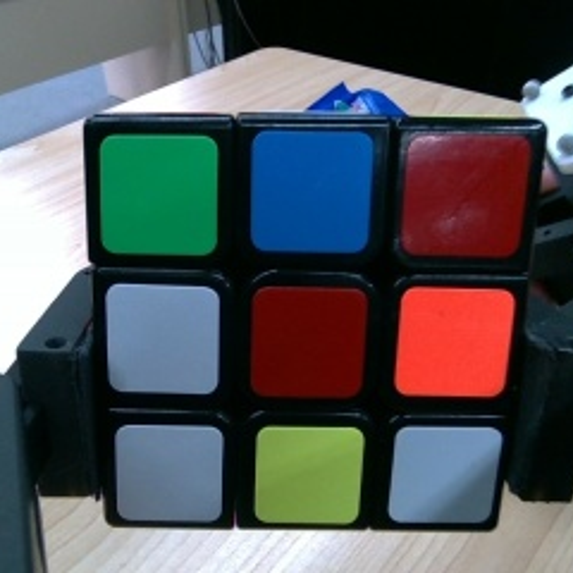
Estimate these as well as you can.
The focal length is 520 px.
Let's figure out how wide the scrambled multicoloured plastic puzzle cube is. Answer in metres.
0.063 metres
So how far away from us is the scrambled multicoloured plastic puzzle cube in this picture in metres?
0.075 metres
